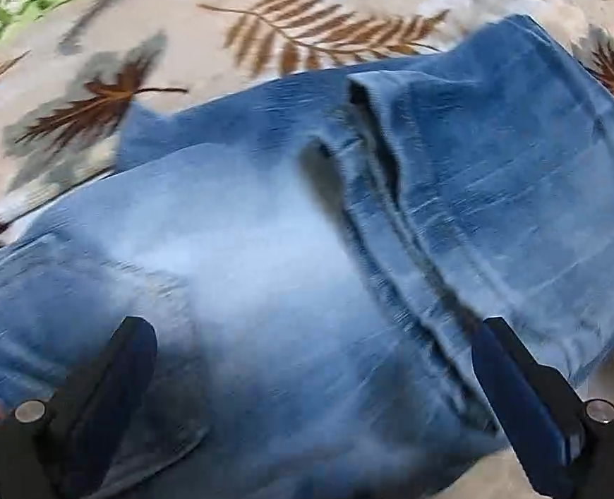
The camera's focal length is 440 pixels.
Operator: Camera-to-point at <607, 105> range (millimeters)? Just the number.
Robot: 174
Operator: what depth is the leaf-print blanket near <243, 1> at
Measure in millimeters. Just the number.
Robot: 309
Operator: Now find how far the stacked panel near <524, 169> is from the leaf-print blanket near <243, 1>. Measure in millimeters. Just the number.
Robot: 260
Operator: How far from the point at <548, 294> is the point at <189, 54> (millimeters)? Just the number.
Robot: 272
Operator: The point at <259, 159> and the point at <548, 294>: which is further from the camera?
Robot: point at <259, 159>
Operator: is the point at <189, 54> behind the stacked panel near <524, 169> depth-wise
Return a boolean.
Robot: True
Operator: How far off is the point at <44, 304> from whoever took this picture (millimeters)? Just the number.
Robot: 147
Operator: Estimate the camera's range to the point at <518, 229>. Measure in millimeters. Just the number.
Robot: 172
